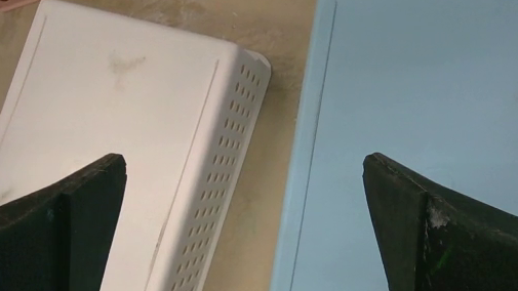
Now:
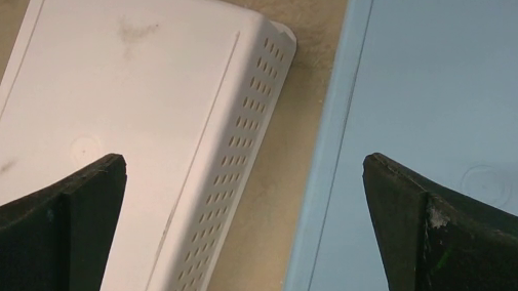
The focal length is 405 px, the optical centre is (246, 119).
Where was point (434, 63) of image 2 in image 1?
[387, 80]
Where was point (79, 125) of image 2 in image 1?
[74, 151]
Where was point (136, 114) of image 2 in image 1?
[128, 138]
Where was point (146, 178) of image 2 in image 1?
[138, 197]
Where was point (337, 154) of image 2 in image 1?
[309, 164]
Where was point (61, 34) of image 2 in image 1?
[55, 69]
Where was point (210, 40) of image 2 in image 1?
[192, 69]
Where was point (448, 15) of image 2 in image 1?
[397, 39]
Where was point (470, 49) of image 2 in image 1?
[417, 67]
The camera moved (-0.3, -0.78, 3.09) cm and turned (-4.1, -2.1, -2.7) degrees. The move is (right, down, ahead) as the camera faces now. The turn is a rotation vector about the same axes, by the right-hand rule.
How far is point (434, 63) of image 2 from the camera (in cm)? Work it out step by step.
Match in image 1: (387, 80)
Lens distortion: small
Without the rotation = (387, 80) rotated by (4.1, 2.1, 2.7) degrees = (408, 57)
Parallax in x = 408 - 434 = -26 px
Pixels from centre = 408 - 246 = 162 px
Depth = (focal length × move right - pixels from centre × move ahead) / parallax = (405 × (-0.3) - 162 × 3.09) / (-26) = (-121.5 - 500.58) / (-26) = -622.08 / (-26) = 23.9 cm
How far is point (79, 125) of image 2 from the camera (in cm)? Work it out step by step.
Match in image 1: (74, 151)
Lens distortion: small
Without the rotation = (74, 151) rotated by (4.1, 2.1, 2.7) degrees = (91, 114)
Parallax in x = 91 - 79 = 12 px
Pixels from centre = 91 - 246 = -155 px
Depth = (focal length × move right - pixels from centre × move ahead) / parallax = (405 × (-0.3) - (-155) × 3.09) / 12 = (-121.5 - (-478.95)) / 12 = 357.45 / 12 = 29.8 cm
